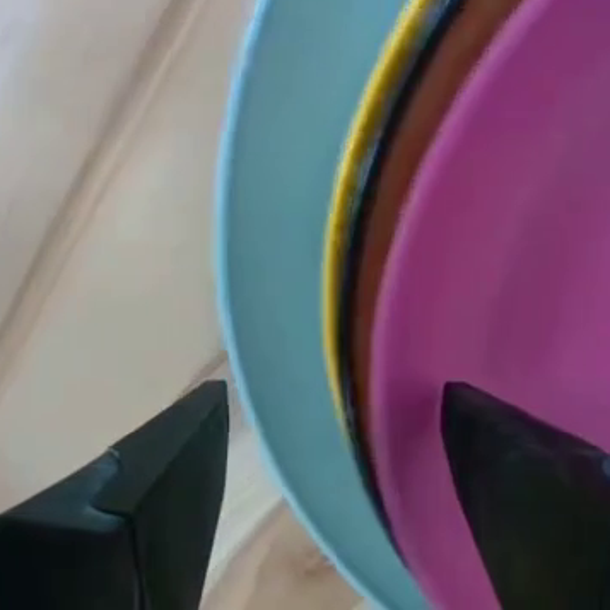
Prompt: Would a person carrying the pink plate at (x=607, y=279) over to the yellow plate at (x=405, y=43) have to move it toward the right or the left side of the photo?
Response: left

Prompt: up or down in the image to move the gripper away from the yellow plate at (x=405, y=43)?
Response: down

